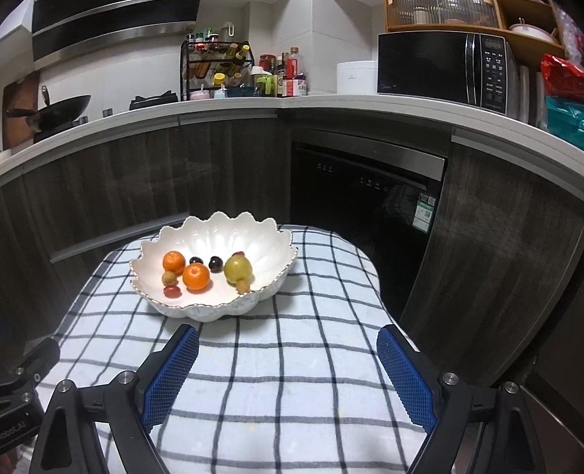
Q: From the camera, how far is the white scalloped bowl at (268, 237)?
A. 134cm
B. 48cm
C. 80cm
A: B.
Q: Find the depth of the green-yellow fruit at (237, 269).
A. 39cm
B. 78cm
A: A.
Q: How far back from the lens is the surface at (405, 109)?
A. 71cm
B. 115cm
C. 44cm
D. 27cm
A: C.
